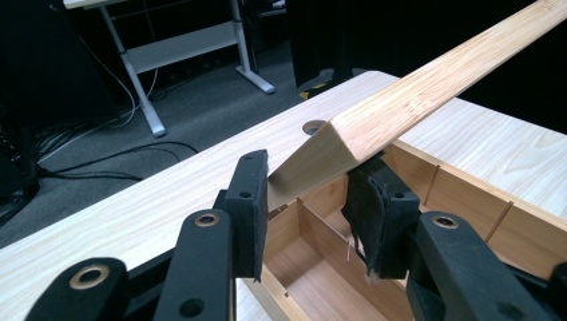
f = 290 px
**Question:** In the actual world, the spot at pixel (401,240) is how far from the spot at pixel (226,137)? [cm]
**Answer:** It's about 158.0 centimetres.

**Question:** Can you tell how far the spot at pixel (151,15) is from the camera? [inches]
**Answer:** 65.8 inches from the camera.

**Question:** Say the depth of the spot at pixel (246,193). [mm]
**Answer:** Approximately 79 millimetres.

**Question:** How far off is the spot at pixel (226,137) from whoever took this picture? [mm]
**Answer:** 1611 millimetres or so.

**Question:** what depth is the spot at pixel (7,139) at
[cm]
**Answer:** Close to 145.5 centimetres.

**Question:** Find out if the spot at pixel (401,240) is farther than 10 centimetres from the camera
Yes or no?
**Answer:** No.

